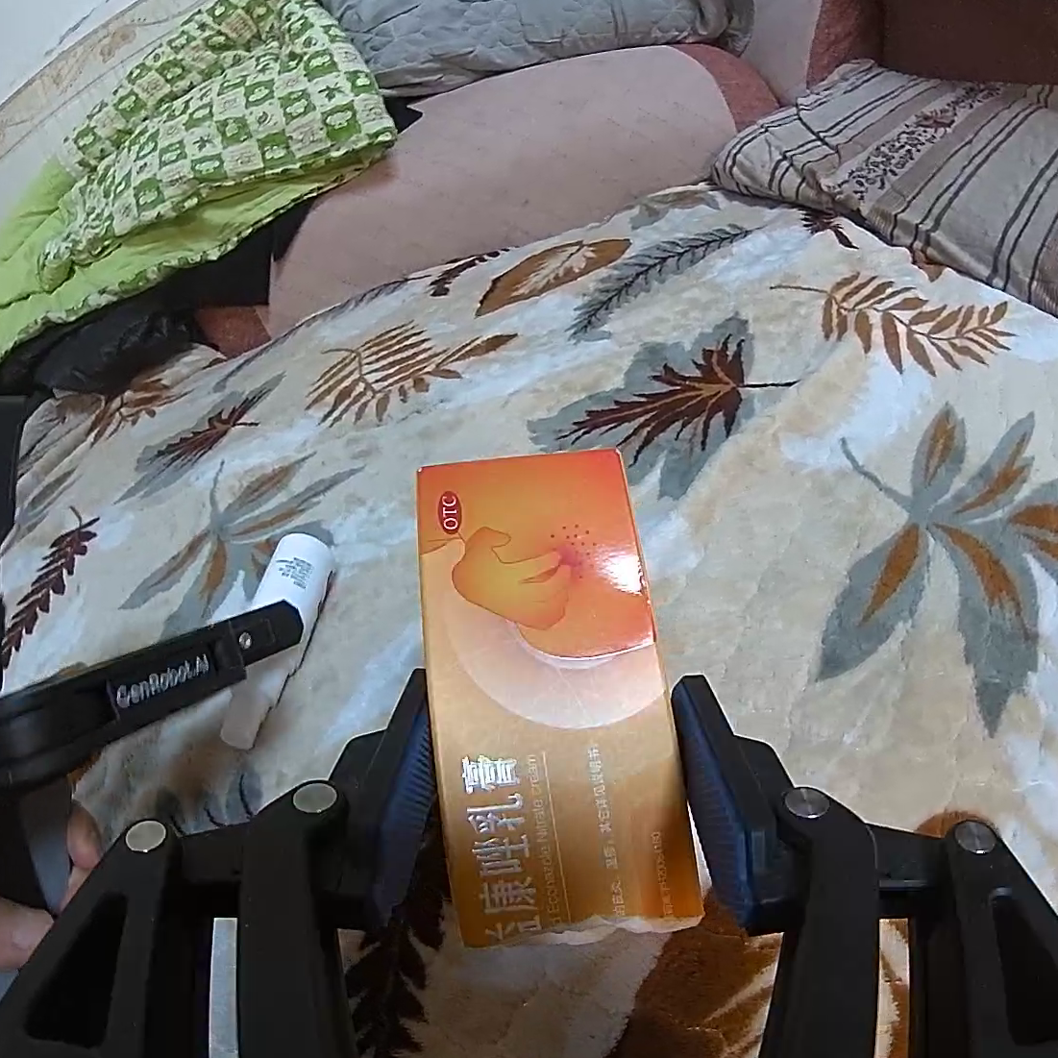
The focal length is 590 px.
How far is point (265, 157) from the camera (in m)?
0.477
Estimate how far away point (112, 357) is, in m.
0.474
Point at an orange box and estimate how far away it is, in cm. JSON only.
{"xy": [563, 808], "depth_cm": 9.7}
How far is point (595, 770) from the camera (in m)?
0.100
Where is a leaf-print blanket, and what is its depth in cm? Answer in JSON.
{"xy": [974, 565], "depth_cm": 17.9}
